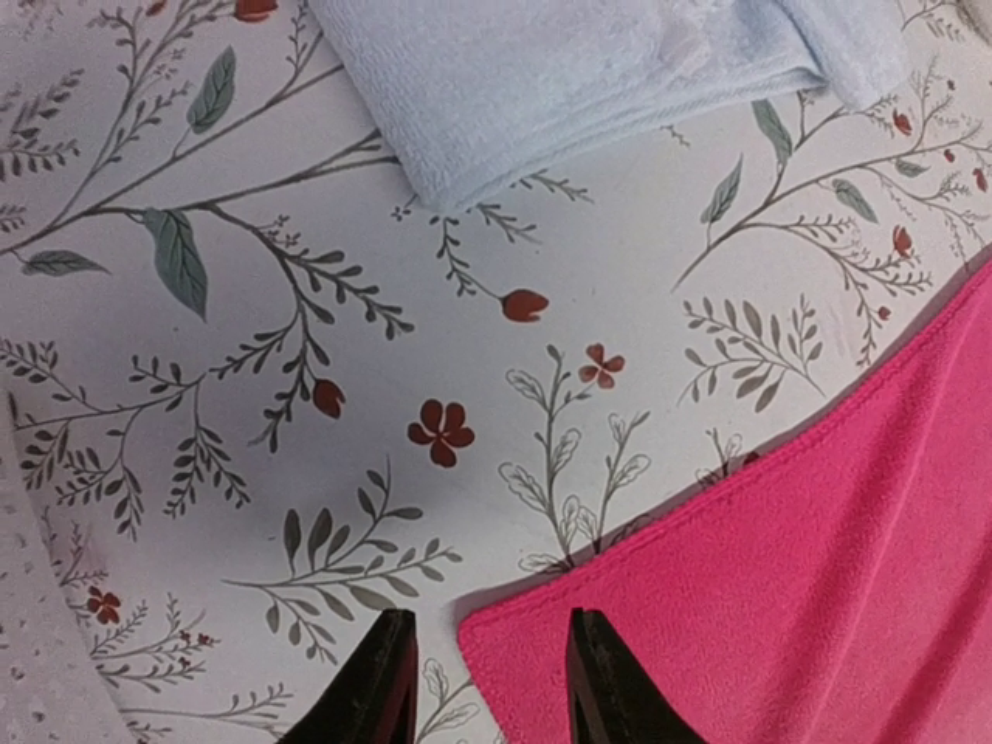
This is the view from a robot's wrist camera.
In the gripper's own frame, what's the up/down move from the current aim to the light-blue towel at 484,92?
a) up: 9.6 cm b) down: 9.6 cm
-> a
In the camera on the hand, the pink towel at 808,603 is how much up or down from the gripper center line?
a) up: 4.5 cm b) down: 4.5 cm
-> b
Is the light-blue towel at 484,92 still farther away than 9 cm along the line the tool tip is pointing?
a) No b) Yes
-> a
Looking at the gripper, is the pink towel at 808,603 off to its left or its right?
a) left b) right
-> b
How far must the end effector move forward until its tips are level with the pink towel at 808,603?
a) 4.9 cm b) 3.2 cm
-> b
